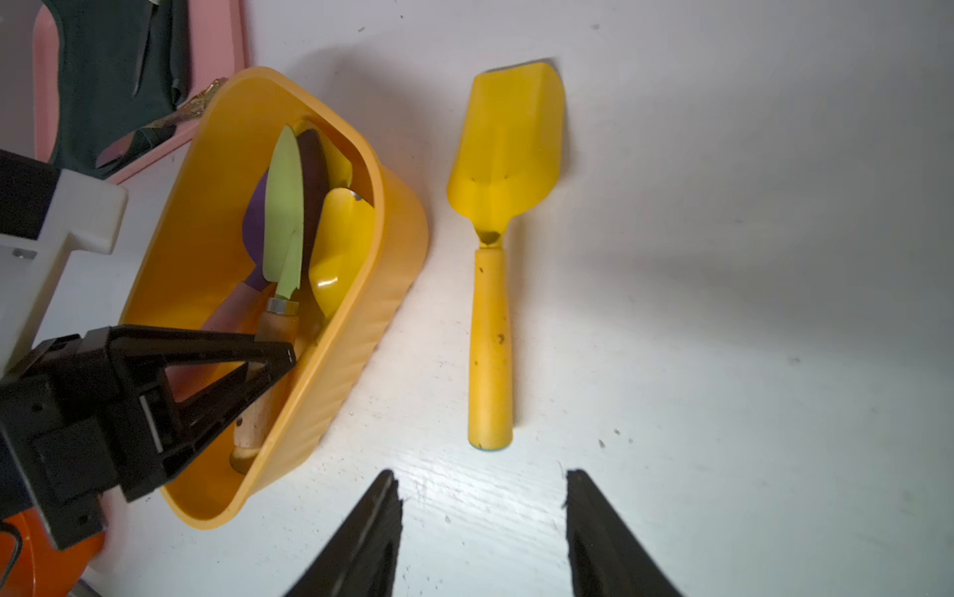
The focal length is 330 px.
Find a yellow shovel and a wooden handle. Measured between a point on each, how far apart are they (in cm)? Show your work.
Yellow shovel: pixel (505, 175), depth ≈ 17.0 cm
Wooden handle: pixel (492, 359), depth ≈ 17.2 cm
Gap in the image plane ≈ 8.8 cm
Depth gap = 17.2 - 17.0 = 0.2 cm
Total distance = √(gap in the image plane² + depth gap²) = √(8.8² + 0.2²) = 8.8 cm
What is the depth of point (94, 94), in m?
0.376
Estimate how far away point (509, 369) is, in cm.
17.6
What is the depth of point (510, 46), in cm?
20.6
